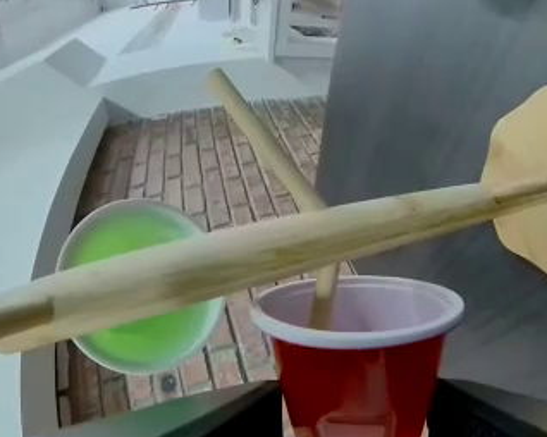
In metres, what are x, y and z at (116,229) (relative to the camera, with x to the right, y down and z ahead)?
(-0.072, 0.004, 0.118)

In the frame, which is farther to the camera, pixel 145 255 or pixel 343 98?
pixel 343 98

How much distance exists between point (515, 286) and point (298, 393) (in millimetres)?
276

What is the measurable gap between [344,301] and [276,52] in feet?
3.765

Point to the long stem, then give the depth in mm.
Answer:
[325,241], 92 mm

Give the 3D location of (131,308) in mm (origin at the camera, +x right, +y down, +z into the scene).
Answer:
(-47, 27, 81)

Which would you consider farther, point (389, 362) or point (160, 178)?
point (160, 178)

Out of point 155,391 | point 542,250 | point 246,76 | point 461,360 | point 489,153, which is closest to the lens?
point 542,250

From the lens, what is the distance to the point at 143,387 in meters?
0.454

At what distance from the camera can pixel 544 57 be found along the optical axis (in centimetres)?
12.8

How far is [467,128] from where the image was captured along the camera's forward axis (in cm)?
23.0

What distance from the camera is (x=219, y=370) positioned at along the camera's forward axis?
46.9 cm

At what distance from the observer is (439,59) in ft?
0.809

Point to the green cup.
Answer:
(141,341)

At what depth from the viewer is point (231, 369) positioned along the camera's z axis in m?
0.469

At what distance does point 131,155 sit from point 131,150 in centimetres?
3.9

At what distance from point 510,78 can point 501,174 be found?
96 millimetres

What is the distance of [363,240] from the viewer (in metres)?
0.094

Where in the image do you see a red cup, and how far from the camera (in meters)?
(358, 389), 0.057 meters

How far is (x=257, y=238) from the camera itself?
91 mm

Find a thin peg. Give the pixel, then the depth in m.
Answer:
[320,293], 0.093 m
